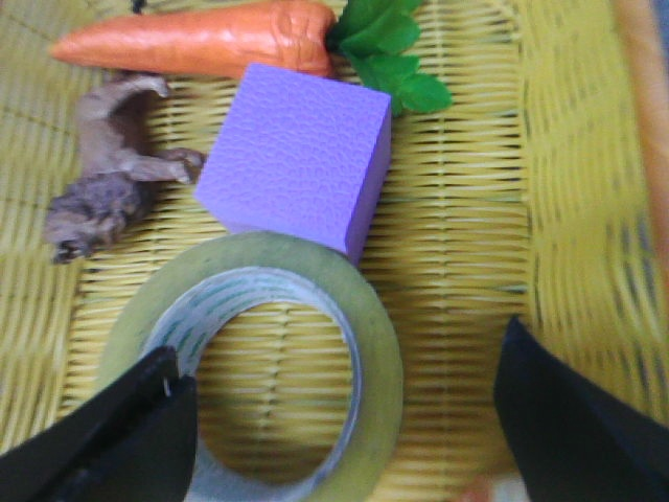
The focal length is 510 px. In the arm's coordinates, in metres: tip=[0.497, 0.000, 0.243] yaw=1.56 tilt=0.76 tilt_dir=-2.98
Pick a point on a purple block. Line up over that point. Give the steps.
Purple block: pixel (298, 162)
Going straight down, the gripper lands at: (375, 402)
Gap right in the picture ≈ -0.023 m
Gap up in the picture ≈ 0.084 m
Picture right, in the arm's axes = (cos(yaw), sin(yaw)) = (cos(1.56), sin(1.56)) = (0.011, 1.000)
Picture up, in the arm's axes = (-sin(yaw), cos(yaw)) = (-1.000, 0.011)
Move = gap right × picture right + gap up × picture up = -0.023 × (0.011, 1.000) + 0.084 × (-1.000, 0.011) = (-0.084, -0.022) m
Target = tip + move = (0.497, 0.000) + (-0.084, -0.022) = (0.413, -0.022) m
Distance to move = √((-0.084)² + (-0.022)²) = 0.087 m
Lined up before moving (within 0.02 m)? 0.087 ≥ 0.02, so no
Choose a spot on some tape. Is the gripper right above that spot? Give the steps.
Tape: pixel (231, 274)
Going straight down, the gripper lands at: (375, 402)
Gap right in the picture ≈ -0.054 m
Gap up in the picture ≈ 0.048 m
Picture right, in the arm's axes = (cos(yaw), sin(yaw)) = (cos(1.56), sin(1.56)) = (0.011, 1.000)
Picture up, in the arm's axes = (-sin(yaw), cos(yaw)) = (-1.000, 0.011)
Move = gap right × picture right + gap up × picture up = -0.054 × (0.011, 1.000) + 0.048 × (-1.000, 0.011) = (-0.049, -0.053) m
Target = tip + move = (0.497, 0.000) + (-0.049, -0.053) = (0.448, -0.053) m
Distance to move = √((-0.049)² + (-0.053)²) = 0.072 m
Lined up (within 0.02 m)? 0.072 ≥ 0.02, so no
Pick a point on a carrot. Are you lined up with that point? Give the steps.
Carrot: pixel (220, 41)
Going straight down, the gripper lands at: (375, 402)
Gap right in the picture ≈ -0.063 m
Gap up in the picture ≈ 0.159 m
Picture right, in the arm's axes = (cos(yaw), sin(yaw)) = (cos(1.56), sin(1.56)) = (0.011, 1.000)
Picture up, in the arm's axes = (-sin(yaw), cos(yaw)) = (-1.000, 0.011)
Move = gap right × picture right + gap up × picture up = -0.063 × (0.011, 1.000) + 0.159 × (-1.000, 0.011) = (-0.160, -0.061) m
Target = tip + move = (0.497, 0.000) + (-0.160, -0.061) = (0.337, -0.061) m
Distance to move = √((-0.160)² + (-0.061)²) = 0.171 m
Lined up (within 0.02 m)? 0.171 ≥ 0.02, so no
